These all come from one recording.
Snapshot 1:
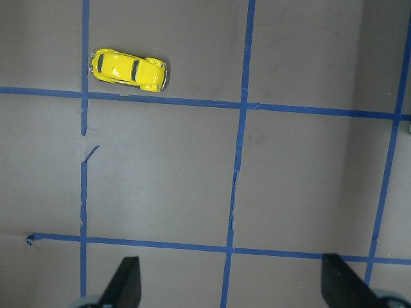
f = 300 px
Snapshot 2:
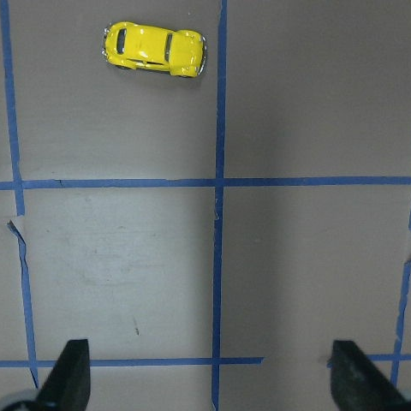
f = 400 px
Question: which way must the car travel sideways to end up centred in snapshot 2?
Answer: right

